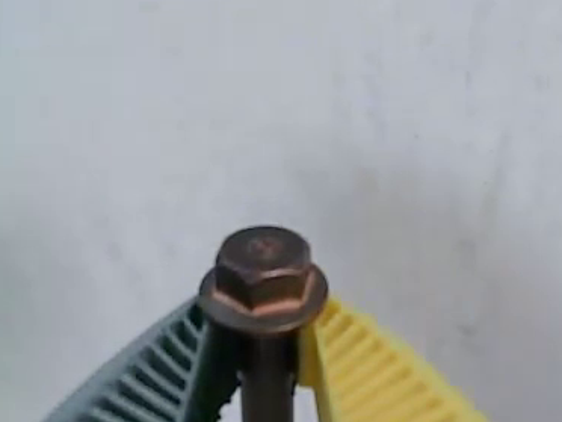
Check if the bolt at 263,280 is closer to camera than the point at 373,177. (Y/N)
Y

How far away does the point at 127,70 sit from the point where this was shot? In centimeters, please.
28.7 cm

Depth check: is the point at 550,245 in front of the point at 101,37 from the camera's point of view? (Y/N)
Y

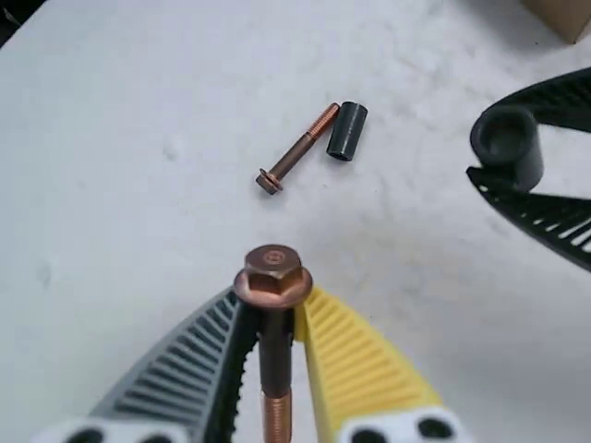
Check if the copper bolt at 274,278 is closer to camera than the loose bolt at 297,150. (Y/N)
Y

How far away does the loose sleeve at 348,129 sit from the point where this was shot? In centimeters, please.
26.4 cm

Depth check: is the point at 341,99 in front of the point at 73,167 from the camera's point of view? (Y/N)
Y

